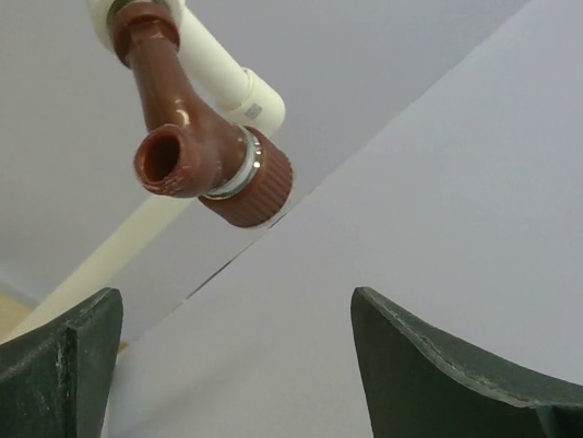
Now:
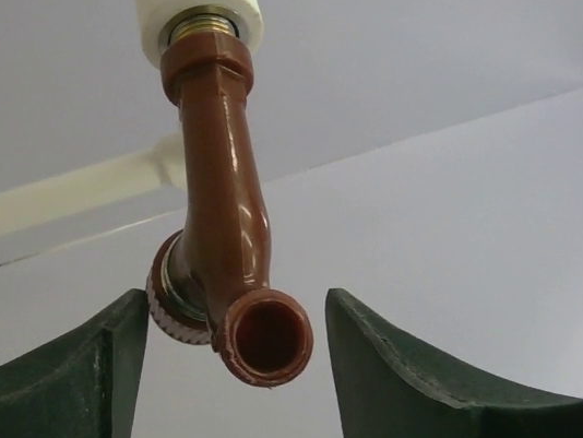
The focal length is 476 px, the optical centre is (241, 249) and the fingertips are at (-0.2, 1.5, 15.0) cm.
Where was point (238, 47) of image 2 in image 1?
[156, 9]
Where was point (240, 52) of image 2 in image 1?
[158, 12]
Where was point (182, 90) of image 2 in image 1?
[130, 54]
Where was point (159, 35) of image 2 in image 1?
[107, 24]
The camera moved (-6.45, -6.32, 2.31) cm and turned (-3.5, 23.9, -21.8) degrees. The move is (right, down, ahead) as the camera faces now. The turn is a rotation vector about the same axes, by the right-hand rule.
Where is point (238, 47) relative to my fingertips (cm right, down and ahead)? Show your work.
Match in image 1: (156, 9)
Lens distortion: small
With the camera's turn undone = (156, 9) rotated by (3.5, -23.9, 21.8) degrees = (47, -123)
Disparity in x = 47 - 238 = -191 px
Pixels from centre = 47 - 241 = -194 px
Depth = (focal length * move right - pixels from centre * move ahead) / disparity = (476 * (-6.45) - (-194) * 2.31) / (-191) = (-3070.2 - (-448.14)) / (-191) = -2622.06 / (-191) = 13.7 cm
Right of the camera = (x - centre x) * depth / focal length = (238 - 241) * 13.7 / 476 = -0.1 cm
Down from the camera = (y - centre y) * depth / focal length = (47 - 249) * 13.7 / 476 = -5.8 cm
From the fingertips = (right, down, depth) - fingertips = (-0.1, -5.8, 13.7) - (-0.2, 1.5, 15.0) = (0.1, -7.3, -1.3) cm
Would closing now pinch that exact spot? no
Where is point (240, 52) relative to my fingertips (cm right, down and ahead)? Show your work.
Match in image 1: (158, 12)
Lens distortion: small
With the camera's turn undone = (158, 12) rotated by (3.5, -23.9, 21.8) degrees = (48, -118)
Disparity in x = 48 - 240 = -192 px
Pixels from centre = 48 - 241 = -193 px
Depth = (focal length * move right - pixels from centre * move ahead) / disparity = (476 * (-6.45) - (-193) * 2.31) / (-192) = (-3070.2 - (-445.83)) / (-192) = -2624.37 / (-192) = 13.7 cm
Right of the camera = (x - centre x) * depth / focal length = (240 - 241) * 13.7 / 476 = 0.0 cm
Down from the camera = (y - centre y) * depth / focal length = (52 - 249) * 13.7 / 476 = -5.7 cm
From the fingertips = (right, down, depth) - fingertips = (0.0, -5.7, 13.7) - (-0.2, 1.5, 15.0) = (0.2, -7.2, -1.3) cm
Would closing now pinch that exact spot? no
